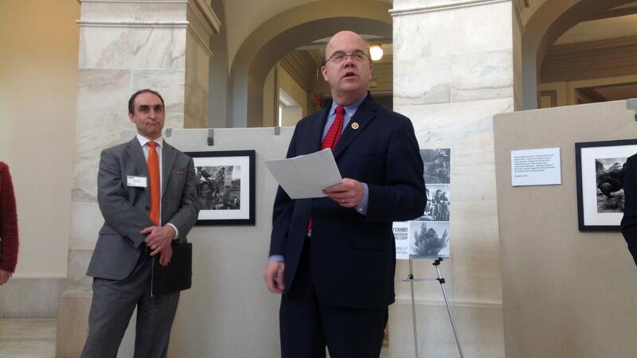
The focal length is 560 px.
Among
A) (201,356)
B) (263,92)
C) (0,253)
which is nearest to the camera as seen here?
(0,253)

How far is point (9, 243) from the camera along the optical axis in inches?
127

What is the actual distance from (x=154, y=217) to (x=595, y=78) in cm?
1099

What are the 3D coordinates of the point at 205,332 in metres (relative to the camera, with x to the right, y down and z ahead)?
(-0.84, 1.13, 4.16)

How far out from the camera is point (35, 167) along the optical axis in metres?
7.55

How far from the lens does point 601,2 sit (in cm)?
738

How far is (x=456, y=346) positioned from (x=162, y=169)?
103 inches

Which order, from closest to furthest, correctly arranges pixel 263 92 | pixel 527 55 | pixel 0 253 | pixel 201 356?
1. pixel 0 253
2. pixel 201 356
3. pixel 527 55
4. pixel 263 92

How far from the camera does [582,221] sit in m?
3.56

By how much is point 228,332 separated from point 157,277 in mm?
1219

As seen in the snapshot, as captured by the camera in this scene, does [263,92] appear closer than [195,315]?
No

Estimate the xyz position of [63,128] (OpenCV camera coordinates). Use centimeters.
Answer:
(-344, -68, 761)

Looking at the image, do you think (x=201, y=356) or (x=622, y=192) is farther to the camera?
(x=201, y=356)

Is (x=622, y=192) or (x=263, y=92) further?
(x=263, y=92)

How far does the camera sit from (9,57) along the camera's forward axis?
7.62 m

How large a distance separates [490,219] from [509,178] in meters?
0.65

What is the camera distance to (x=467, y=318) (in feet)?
14.3

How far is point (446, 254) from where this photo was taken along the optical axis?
153 inches

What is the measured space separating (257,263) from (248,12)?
18.5 ft

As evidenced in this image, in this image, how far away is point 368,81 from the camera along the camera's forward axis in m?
2.11

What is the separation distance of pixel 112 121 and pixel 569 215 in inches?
156

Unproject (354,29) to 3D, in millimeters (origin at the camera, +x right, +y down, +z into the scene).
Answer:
(587, -2417, 9125)

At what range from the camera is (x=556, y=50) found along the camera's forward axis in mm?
11938
